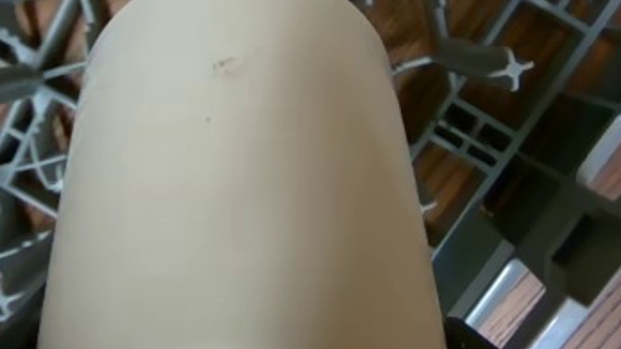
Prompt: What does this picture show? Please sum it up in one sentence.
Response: A large, smooth cream-coloured object with a rounded end fills the foreground, with a grey plastic grid-like frame behind it and brown wood-look surfaces showing through the gaps.

Prompt: farther from camera: the spot at (235,192) or the spot at pixel (568,242)?
Response: The spot at pixel (568,242).

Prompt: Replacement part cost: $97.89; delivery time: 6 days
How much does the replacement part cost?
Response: $97.89

Prompt: Where along the depth axis is the spot at pixel (292,56), counting from the camera?
Response: 4 in.

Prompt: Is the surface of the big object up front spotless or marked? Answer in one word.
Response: Marked

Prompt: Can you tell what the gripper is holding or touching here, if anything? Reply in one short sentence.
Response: No gripper fingers can be clearly made out, so I can't tell whether it is holding anything.

